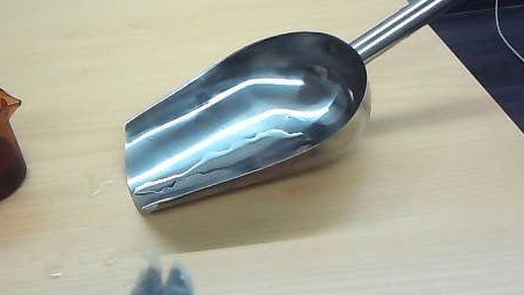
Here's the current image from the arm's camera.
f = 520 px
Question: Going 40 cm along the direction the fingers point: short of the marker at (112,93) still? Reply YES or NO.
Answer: not in view

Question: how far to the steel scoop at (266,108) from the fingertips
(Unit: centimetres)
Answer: 26.8 cm

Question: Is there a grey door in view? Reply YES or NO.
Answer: NO

